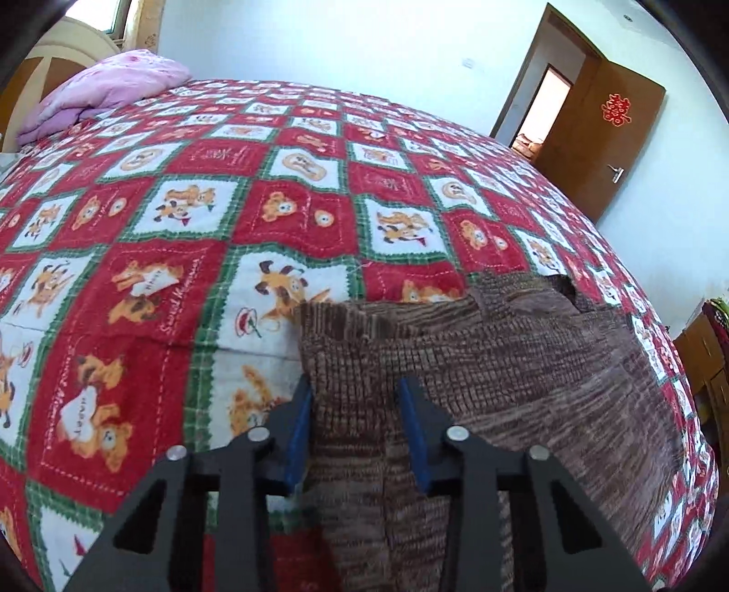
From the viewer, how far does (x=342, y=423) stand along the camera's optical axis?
10.1 centimetres

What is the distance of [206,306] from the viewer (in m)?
0.130

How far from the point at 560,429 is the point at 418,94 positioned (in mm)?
2085

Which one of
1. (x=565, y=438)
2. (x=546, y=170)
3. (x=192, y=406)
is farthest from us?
(x=546, y=170)

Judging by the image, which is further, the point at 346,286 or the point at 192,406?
the point at 346,286

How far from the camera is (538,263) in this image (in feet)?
0.859

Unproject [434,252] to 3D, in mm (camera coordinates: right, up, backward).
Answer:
(64, 48, -220)

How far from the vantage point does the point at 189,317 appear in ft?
0.404

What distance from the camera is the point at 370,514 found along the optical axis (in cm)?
8.1

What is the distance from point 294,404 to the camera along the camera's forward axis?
0.299 feet

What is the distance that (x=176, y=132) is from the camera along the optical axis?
26.9 centimetres

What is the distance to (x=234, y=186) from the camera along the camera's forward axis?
207 millimetres

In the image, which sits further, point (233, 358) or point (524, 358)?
point (524, 358)

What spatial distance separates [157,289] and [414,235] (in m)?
0.198

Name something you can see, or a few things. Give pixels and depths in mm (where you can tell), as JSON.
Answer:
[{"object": "bedspread", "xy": [191, 254], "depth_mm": 149}, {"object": "knitted garment", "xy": [523, 382], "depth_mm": 134}, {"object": "door", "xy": [601, 136]}, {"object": "pillow", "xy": [105, 95]}]

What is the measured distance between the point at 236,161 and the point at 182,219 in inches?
4.34

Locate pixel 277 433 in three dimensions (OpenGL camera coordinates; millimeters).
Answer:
(-24, -37, -75)

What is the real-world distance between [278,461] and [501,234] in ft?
1.018
